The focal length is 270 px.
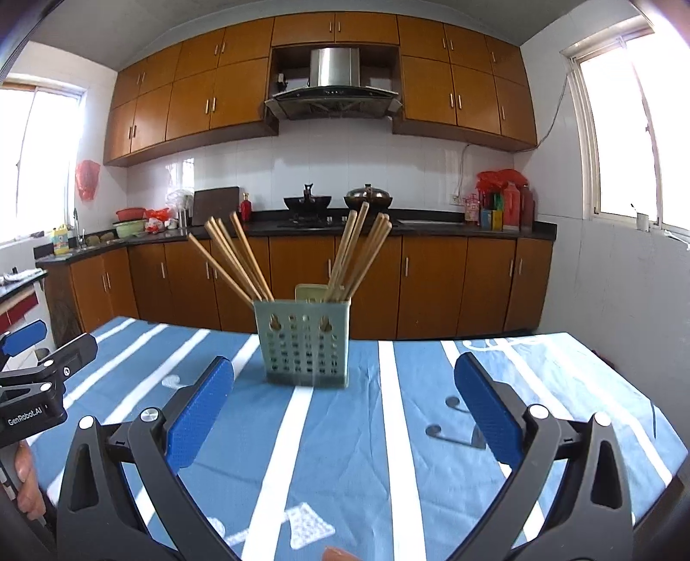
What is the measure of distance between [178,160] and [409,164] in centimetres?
194.4

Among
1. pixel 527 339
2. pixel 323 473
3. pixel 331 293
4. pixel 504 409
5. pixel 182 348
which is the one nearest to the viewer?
pixel 504 409

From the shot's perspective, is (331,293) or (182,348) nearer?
(331,293)

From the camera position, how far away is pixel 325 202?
162.0 cm

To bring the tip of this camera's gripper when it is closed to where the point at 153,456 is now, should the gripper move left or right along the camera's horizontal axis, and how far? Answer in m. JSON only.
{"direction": "left", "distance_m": 0.052}

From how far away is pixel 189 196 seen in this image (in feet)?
6.095

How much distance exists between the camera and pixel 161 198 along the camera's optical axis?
1884 millimetres

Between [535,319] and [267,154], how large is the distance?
2384 mm

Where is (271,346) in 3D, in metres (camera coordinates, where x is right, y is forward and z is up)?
(-0.104, 0.361, -0.094)

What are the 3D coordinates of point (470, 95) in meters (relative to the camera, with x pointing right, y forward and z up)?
(0.869, 1.368, 1.283)

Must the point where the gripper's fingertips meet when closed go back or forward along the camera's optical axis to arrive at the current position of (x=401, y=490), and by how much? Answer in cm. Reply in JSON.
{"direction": "forward", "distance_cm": 7.3}

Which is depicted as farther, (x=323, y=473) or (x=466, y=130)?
(x=466, y=130)

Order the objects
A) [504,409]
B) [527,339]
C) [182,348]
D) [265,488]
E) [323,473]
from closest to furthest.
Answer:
[504,409]
[265,488]
[323,473]
[182,348]
[527,339]

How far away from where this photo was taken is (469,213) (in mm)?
1849

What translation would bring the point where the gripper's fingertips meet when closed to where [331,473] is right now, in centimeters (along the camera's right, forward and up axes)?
(-1.5, 9.7, -16.6)

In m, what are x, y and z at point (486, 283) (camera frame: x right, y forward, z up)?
(0.890, 1.515, -0.020)

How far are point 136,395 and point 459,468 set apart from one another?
0.460 meters

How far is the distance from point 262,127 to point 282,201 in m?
0.591

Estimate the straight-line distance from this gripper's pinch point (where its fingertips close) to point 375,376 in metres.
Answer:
0.304

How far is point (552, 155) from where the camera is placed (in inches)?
51.69

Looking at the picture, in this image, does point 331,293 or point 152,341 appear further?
point 152,341

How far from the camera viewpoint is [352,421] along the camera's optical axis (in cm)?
30.8

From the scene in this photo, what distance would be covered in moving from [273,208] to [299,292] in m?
1.706

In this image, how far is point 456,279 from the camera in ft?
4.946

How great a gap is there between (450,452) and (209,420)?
278mm

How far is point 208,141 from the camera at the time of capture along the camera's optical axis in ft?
5.503

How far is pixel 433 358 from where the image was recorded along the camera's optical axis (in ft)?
1.486
